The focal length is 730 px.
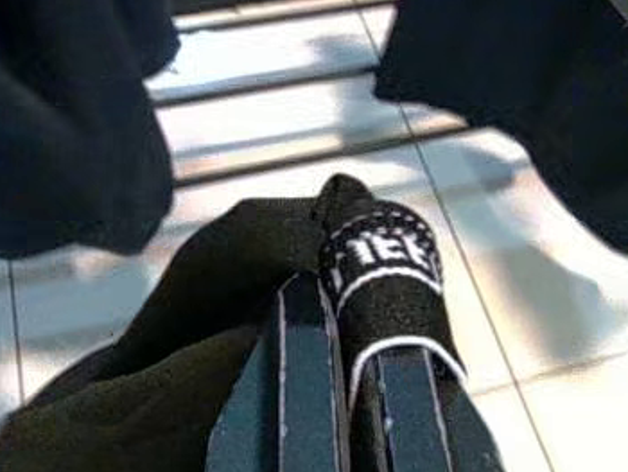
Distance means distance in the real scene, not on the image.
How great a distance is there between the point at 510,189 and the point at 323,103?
29.6 centimetres

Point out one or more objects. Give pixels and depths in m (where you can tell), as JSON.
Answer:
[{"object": "white-lettered band", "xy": [384, 273]}, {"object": "black garment", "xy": [162, 444], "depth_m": 0.103}]

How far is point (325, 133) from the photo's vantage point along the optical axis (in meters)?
1.041

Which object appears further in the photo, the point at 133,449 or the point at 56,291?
the point at 56,291

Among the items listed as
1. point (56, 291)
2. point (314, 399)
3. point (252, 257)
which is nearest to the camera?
point (314, 399)

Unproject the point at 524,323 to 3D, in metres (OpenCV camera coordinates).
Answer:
(0.271, 0.113, 0.962)

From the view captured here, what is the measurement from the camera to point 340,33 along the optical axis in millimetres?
1146

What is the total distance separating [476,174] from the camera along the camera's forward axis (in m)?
1.058

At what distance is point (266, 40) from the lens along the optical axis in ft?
3.637

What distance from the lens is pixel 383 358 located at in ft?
0.266

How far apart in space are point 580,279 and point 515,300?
10.5cm

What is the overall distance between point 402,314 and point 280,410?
0.020m

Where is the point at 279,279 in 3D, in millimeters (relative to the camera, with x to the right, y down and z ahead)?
(-5, 6, 111)

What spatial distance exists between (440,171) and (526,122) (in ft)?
0.608

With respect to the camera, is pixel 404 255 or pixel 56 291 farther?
pixel 56 291

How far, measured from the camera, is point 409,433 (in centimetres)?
7.3

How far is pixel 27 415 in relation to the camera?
125 mm

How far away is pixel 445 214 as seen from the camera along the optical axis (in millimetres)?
1016
